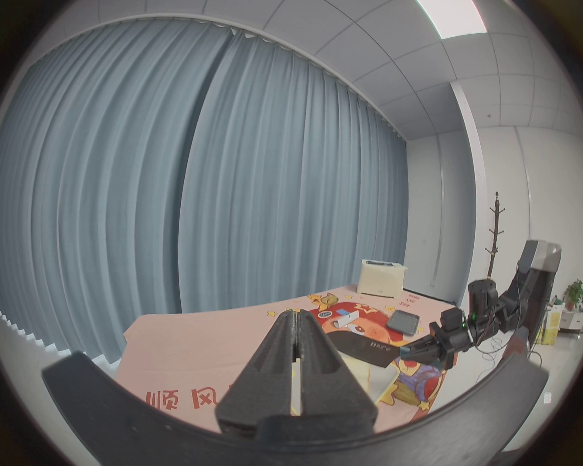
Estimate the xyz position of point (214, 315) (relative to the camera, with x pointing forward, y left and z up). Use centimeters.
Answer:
(45.8, 25.3, -28.1)

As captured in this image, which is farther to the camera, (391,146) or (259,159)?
(391,146)

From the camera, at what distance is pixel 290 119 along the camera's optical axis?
110.8 centimetres

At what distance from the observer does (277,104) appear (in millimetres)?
1045

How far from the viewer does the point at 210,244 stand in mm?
886

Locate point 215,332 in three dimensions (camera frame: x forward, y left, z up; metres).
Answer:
(0.380, 0.216, -0.289)

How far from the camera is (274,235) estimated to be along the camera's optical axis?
109.8cm

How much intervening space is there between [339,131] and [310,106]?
394 millimetres

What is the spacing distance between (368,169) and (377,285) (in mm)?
1520

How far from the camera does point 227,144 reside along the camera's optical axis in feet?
2.87

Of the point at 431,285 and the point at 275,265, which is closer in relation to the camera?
the point at 275,265

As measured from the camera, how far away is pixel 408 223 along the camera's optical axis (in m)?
2.53

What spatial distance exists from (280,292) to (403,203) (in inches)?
101.16

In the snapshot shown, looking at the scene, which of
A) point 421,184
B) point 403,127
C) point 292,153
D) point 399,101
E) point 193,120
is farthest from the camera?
point 421,184

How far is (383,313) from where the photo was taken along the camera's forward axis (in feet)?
1.75

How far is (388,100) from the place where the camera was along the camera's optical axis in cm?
158.0

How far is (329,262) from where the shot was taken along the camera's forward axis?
4.651ft

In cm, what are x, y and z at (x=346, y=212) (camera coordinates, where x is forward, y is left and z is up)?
(149.1, -53.8, 18.5)

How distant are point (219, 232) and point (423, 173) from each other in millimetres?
3309

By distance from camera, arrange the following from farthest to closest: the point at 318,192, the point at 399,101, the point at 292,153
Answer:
1. the point at 399,101
2. the point at 318,192
3. the point at 292,153

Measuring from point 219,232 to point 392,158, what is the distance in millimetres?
2614

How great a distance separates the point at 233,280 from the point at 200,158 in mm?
810

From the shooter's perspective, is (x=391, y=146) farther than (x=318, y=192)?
Yes
